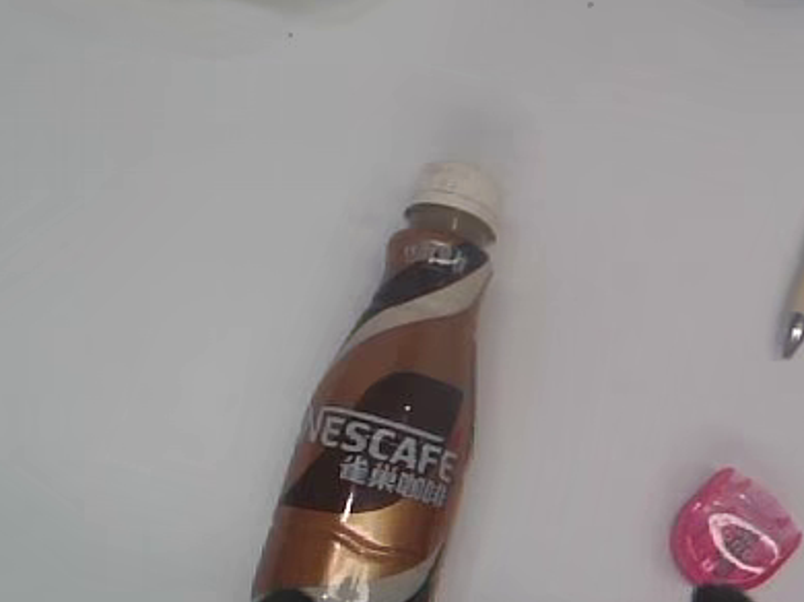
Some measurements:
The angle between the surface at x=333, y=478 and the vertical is 72 degrees.
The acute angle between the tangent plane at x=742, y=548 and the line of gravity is 84 degrees.
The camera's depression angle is 74 degrees.
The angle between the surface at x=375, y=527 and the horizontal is 11 degrees.
